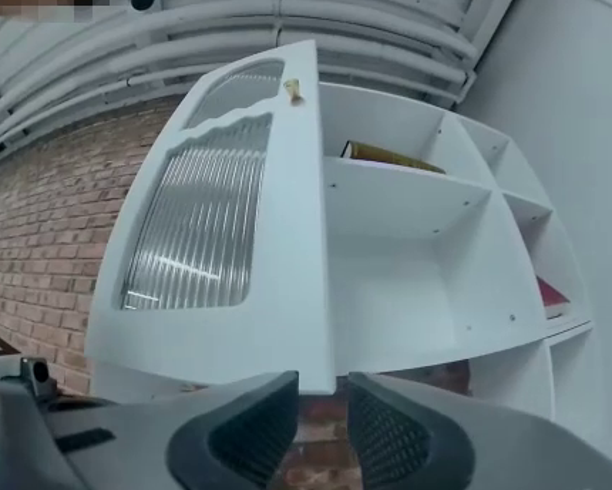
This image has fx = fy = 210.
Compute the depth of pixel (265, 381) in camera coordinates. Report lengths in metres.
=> 0.088 m
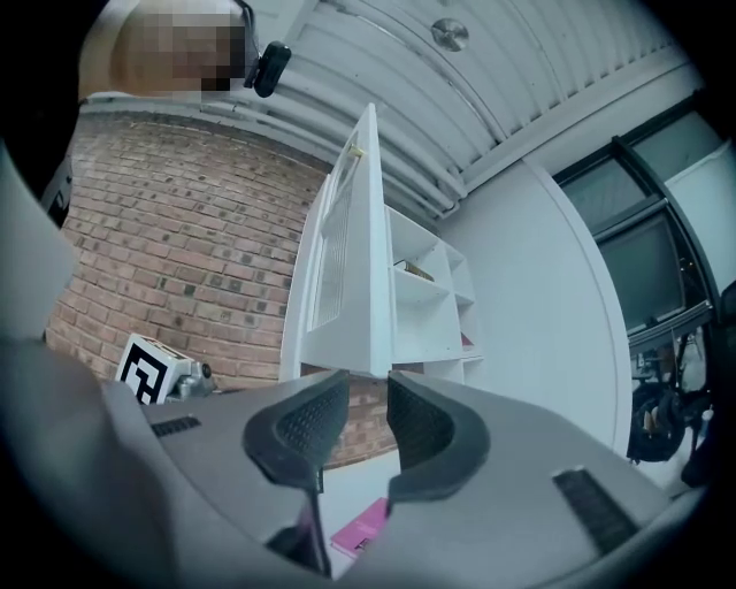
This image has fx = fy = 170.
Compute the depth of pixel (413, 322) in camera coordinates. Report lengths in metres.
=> 0.931 m
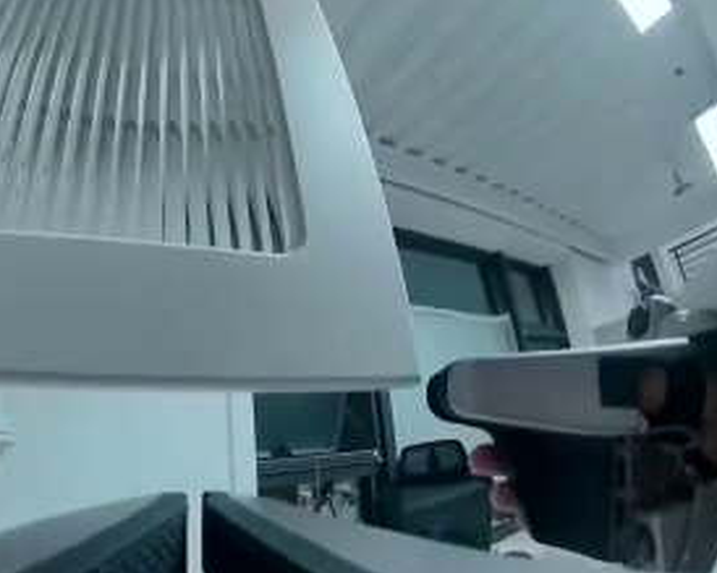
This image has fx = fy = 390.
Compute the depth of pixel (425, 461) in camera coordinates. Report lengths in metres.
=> 1.828 m
